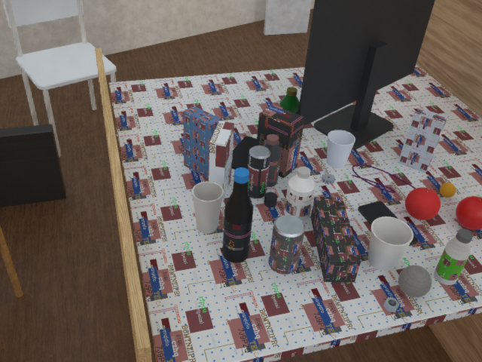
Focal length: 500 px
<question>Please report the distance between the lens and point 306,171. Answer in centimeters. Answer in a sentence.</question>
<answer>In this image, the depth of point 306,171 is roughly 116.2 centimetres.</answer>
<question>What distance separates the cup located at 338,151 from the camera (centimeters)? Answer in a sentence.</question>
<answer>The image puts the cup located at 338,151 at a depth of 135.8 centimetres.</answer>
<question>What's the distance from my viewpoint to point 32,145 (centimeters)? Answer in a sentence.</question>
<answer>Along the camera's viewing axis, point 32,145 is 235.8 centimetres out.</answer>
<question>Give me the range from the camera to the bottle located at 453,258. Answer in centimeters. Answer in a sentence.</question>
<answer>From the lens, the bottle located at 453,258 is about 104.6 centimetres away.</answer>
